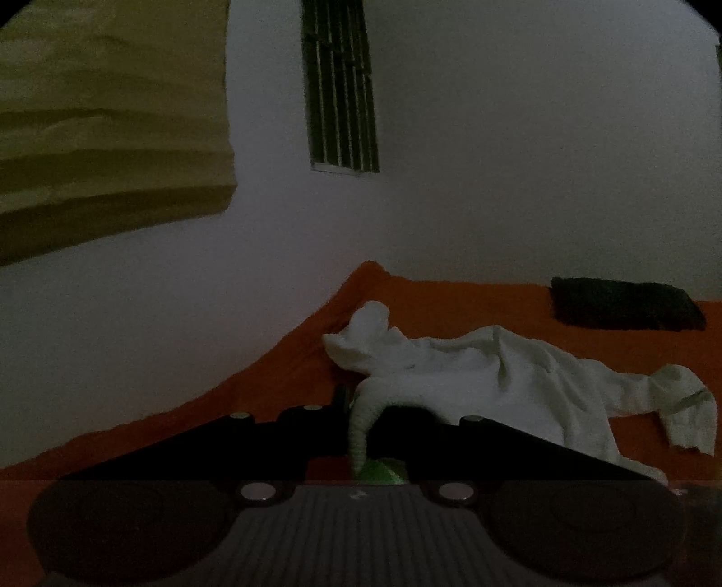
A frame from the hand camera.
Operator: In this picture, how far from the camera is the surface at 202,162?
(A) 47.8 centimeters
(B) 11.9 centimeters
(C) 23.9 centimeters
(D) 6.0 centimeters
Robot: A
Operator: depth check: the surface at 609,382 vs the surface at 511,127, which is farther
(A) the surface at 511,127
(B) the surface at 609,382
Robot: A
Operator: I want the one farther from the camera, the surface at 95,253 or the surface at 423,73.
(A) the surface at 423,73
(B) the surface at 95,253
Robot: A
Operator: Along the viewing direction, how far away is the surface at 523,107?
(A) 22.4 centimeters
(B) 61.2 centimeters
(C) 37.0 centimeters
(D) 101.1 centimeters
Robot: D
